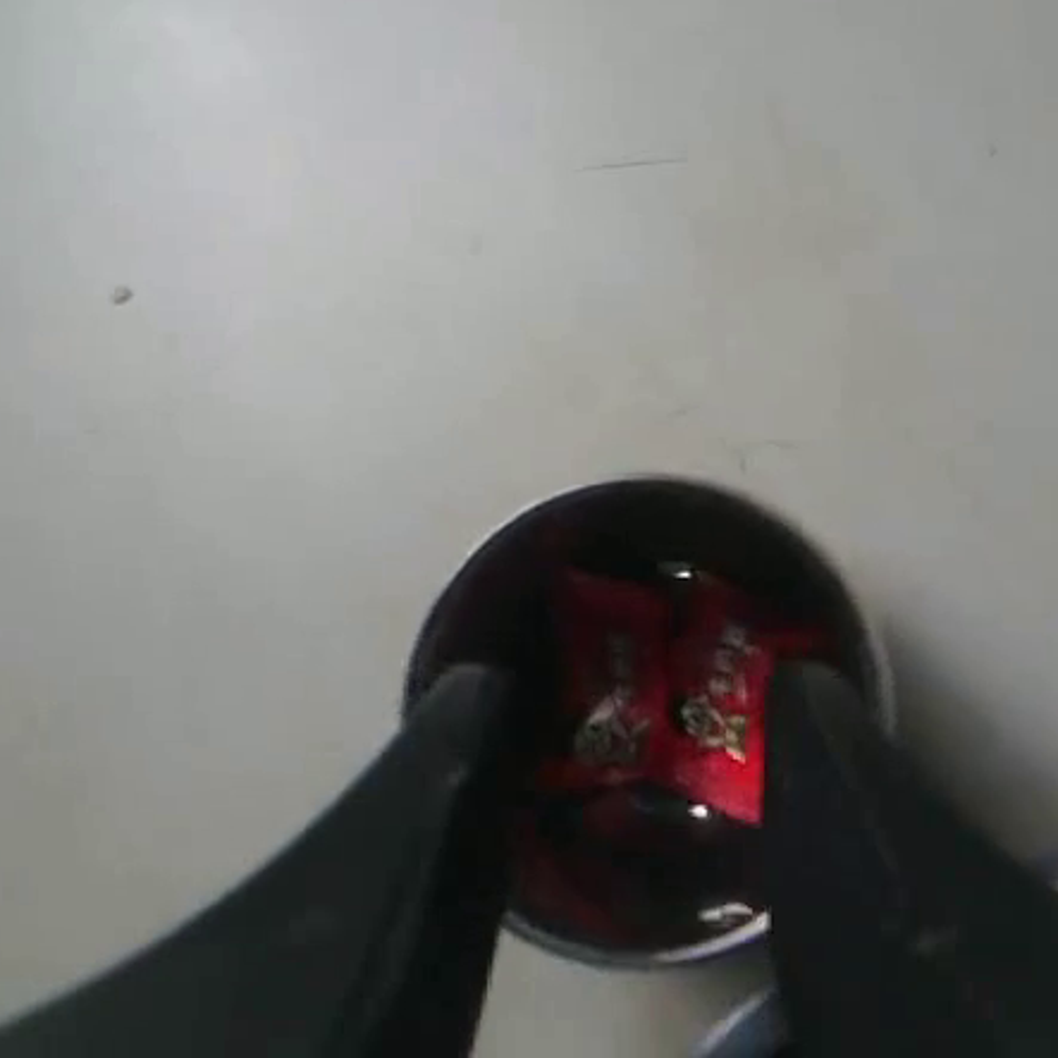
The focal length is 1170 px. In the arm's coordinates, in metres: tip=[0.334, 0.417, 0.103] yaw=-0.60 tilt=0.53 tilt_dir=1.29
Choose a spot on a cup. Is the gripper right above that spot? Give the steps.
Cup: at (827, 595)
Spot straight below the gripper: (720, 690)
Error right in the picture: about 0.018 m
Error up in the picture: about 0.016 m
Picture right, in the arm's axes = (cos(yaw), sin(yaw)) = (cos(-0.60), sin(-0.60)) = (0.825, -0.565)
Picture up, in the arm's axes = (-sin(yaw), cos(yaw)) = (0.565, 0.825)
Move = error right * picture right + error up * picture up = 0.018 * (0.825, -0.565) + 0.016 * (0.565, 0.825) = (0.024, 0.003) m
Target = tip + move = (0.334, 0.417) + (0.024, 0.003) = (0.358, 0.420) m
Length of the move = sqrt(0.024^2 + 0.003^2) = 0.024 m
Lined up (within 0.02 m)? 0.024 >= 0.02, so no
